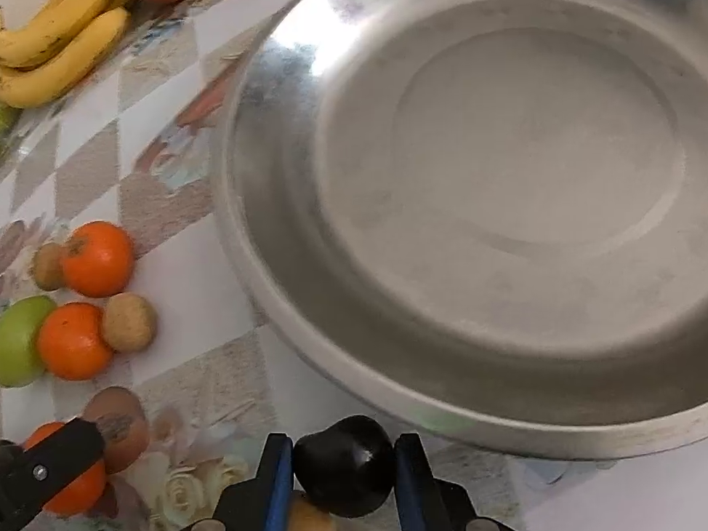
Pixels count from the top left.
1. By the rule that equal-sized things look smaller with distance, which of two equal-sized objects at these positions would seem smallest, the dark fruit at pixel (346,464) or the orange at pixel (71,346)?
the orange
2. Which horizontal direction in the camera image points from the dark fruit at pixel (346,464) toward the orange at pixel (71,346): left or right?
left
3. Tapping the dark fruit at pixel (346,464) on its left side as the camera sees it: will that move the dark fruit at pixel (346,464) away from the orange at pixel (71,346)?
yes
4. If this image were a map with north pointing down, which of the dark fruit at pixel (346,464) or the orange at pixel (71,346) would lie further north?
the dark fruit
5. After a vertical flip of this frame, where would the steel plate at pixel (528,182) appear: left or right?
right
